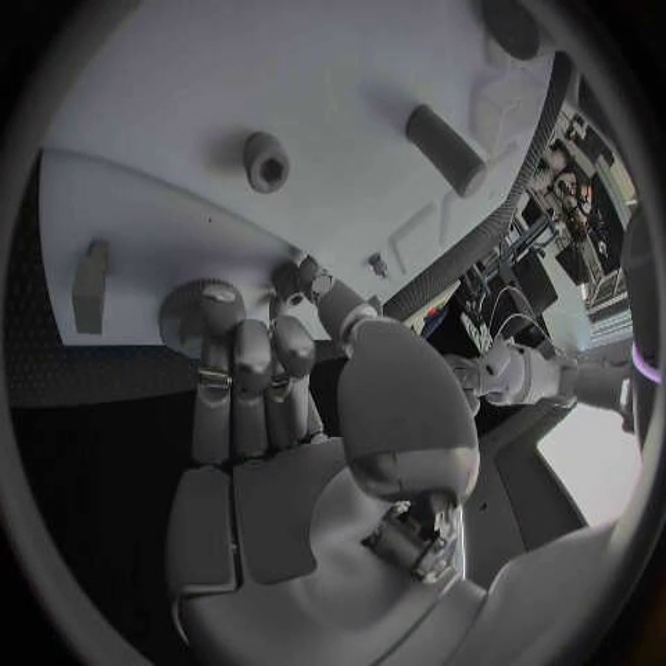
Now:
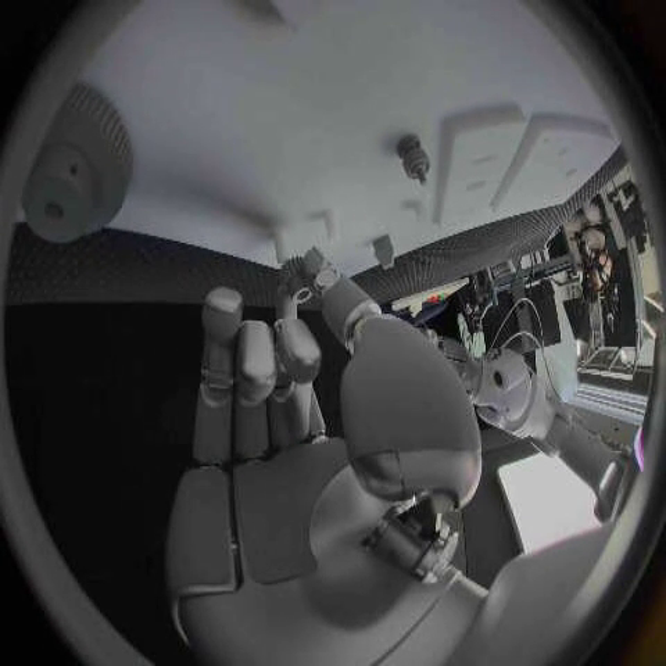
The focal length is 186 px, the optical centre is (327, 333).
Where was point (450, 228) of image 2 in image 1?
[417, 270]
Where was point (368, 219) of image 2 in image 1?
[360, 294]
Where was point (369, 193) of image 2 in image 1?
[358, 284]
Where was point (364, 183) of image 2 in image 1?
[354, 281]
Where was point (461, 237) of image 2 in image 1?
[430, 268]
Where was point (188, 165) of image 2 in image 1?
[266, 306]
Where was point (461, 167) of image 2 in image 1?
[407, 248]
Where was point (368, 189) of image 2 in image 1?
[357, 282]
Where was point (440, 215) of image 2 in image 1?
[406, 271]
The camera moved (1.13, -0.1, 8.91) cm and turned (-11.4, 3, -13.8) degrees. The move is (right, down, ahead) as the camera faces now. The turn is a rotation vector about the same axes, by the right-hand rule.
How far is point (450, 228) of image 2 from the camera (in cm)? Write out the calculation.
In image 1: (417, 270)
Lens distortion: too large to triangulate
Depth ≈ 17.8 cm
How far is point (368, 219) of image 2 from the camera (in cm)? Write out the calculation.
In image 1: (360, 294)
Lens distortion: too large to triangulate
Depth ≈ 14.4 cm
